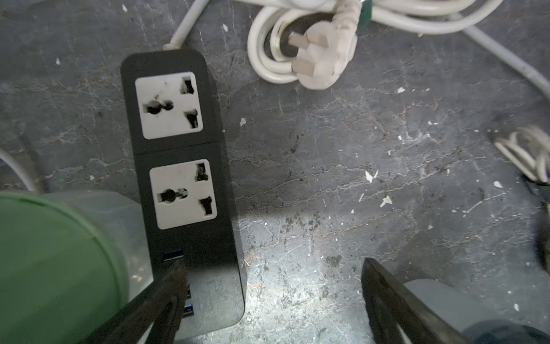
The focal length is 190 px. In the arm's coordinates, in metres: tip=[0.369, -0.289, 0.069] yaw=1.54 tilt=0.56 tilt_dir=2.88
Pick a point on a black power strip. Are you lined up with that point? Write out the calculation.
Black power strip: pixel (182, 168)
Going straight down, the gripper lands at: (265, 240)
Offset right in the image ≈ -0.052 m
Offset up in the image ≈ 0.049 m
Image right, in the arm's axes = (cos(yaw), sin(yaw)) = (cos(1.54), sin(1.54)) = (0.031, 1.000)
Image up, in the arm's axes = (-sin(yaw), cos(yaw)) = (-1.000, 0.031)
Move = offset right × image right + offset up × image up = -0.052 × (0.031, 1.000) + 0.049 × (-1.000, 0.031) = (-0.051, -0.050) m
Target = tip + move = (0.369, -0.289) + (-0.051, -0.050) = (0.318, -0.339) m
Distance to move = √((-0.051)² + (-0.050)²) = 0.071 m
Lined up (within 0.02 m)? 0.071 ≥ 0.02, so no
